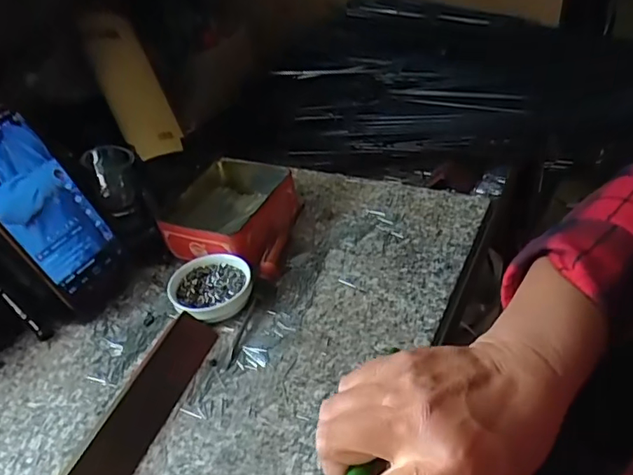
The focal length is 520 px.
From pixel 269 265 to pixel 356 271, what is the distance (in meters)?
0.082

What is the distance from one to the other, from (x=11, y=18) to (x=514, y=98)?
555 mm

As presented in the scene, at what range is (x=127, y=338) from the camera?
18.10 inches

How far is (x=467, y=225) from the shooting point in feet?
1.721

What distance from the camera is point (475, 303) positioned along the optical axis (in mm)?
899

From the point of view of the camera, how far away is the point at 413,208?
21.97 inches

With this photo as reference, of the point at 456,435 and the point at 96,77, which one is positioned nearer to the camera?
the point at 456,435

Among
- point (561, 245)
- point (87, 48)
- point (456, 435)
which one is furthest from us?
point (87, 48)

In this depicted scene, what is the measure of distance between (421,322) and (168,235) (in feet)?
0.859

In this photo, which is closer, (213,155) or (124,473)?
(124,473)

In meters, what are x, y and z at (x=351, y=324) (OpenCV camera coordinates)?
(0.030, 0.075, 0.437)

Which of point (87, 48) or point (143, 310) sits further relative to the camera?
point (87, 48)

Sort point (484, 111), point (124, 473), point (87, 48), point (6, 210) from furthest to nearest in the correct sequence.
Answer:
point (87, 48) → point (484, 111) → point (6, 210) → point (124, 473)

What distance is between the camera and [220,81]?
78.4cm

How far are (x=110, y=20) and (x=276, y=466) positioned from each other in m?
0.628

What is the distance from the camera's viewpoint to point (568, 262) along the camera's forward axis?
0.965 ft

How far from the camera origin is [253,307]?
0.462 meters

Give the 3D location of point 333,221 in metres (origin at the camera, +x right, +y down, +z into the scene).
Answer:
(0.019, -0.016, 0.559)

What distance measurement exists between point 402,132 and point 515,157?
140mm

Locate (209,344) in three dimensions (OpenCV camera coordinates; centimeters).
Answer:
(-9.0, 9.2, 44.2)

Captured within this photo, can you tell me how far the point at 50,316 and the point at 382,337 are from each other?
0.308 metres

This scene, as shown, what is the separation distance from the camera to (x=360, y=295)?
46.4 cm

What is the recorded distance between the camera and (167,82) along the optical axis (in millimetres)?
775
